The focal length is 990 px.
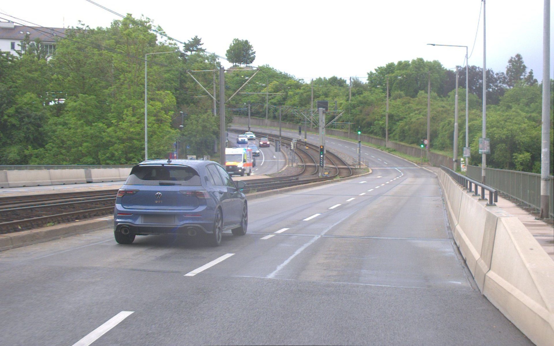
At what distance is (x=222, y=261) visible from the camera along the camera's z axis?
14130 millimetres

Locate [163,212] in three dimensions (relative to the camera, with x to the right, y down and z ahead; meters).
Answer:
(-1.73, 0.65, 15.29)

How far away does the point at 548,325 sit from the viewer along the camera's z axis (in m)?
7.97

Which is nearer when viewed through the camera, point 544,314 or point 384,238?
point 544,314

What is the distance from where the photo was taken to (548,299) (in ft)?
27.2

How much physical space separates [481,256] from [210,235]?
432 centimetres

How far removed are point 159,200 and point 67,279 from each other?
363 cm

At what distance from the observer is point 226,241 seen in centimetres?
1739

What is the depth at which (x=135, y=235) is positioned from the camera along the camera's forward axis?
604 inches

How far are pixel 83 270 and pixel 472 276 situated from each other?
5.11 m

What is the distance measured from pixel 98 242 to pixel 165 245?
1.32 meters

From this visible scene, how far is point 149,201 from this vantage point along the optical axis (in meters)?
15.3

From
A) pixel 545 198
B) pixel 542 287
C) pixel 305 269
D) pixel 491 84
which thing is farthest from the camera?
pixel 491 84

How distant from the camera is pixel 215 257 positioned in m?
14.5

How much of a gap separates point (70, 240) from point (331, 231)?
222 inches

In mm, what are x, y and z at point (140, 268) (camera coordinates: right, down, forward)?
(-1758, 1286, 12902)

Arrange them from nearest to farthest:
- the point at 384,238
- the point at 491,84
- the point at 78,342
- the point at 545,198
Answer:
1. the point at 78,342
2. the point at 384,238
3. the point at 545,198
4. the point at 491,84

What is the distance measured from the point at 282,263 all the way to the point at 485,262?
295cm

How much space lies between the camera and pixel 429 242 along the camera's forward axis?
1781 centimetres

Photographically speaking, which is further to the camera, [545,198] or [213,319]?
[545,198]

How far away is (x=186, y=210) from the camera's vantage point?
15.3 meters

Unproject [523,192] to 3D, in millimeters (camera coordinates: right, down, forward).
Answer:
(8155, 763, 32494)

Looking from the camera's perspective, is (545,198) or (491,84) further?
(491,84)
